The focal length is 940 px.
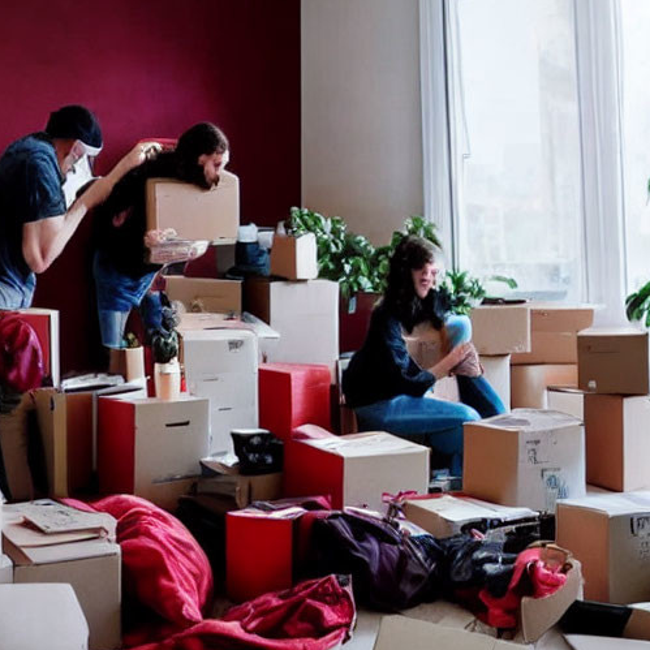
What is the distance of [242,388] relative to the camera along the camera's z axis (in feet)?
12.1

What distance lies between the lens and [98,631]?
89.2 inches

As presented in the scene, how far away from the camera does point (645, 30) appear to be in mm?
4525

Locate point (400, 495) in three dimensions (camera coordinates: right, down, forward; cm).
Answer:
(24, 55, 308)

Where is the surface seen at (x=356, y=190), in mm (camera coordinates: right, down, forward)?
(179, -773, 5376)

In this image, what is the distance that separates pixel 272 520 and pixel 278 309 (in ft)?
5.54

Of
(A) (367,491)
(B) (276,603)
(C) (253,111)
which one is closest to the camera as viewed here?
(B) (276,603)

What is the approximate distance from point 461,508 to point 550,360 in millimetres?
1598

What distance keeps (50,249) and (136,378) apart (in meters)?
0.67

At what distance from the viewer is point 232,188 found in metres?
3.78

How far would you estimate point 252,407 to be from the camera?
3.71 metres

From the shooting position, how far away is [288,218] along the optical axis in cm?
547

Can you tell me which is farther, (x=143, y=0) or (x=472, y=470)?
(x=143, y=0)

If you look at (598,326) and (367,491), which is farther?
(598,326)

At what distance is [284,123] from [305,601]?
142 inches

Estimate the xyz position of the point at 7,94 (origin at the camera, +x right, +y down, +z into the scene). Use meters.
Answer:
(-1.35, -0.98, 3.87)

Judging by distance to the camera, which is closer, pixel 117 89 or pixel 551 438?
pixel 551 438

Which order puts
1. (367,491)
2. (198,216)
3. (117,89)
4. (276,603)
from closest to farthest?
(276,603), (367,491), (198,216), (117,89)

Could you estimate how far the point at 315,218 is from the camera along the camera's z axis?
4.42 m

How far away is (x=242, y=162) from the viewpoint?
5.14 m

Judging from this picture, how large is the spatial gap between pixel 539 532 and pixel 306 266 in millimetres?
1743

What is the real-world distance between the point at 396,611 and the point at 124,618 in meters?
0.72

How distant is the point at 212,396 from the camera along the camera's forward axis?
359 cm
